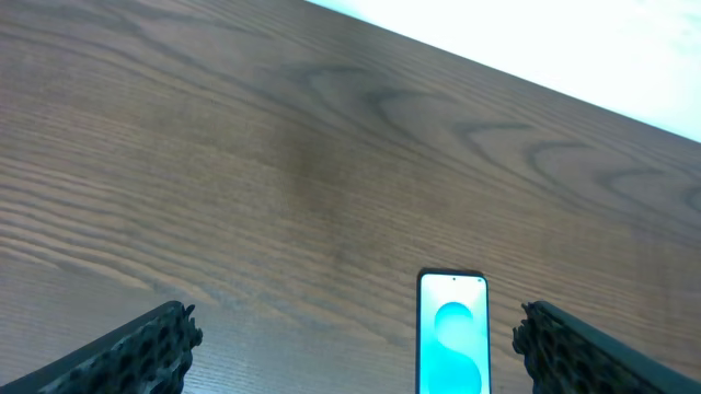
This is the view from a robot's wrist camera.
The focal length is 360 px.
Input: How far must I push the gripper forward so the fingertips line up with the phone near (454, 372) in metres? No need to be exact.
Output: 0.16
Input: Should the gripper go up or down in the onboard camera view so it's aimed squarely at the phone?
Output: down
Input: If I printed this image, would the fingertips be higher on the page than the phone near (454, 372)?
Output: yes
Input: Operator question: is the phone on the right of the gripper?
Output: yes
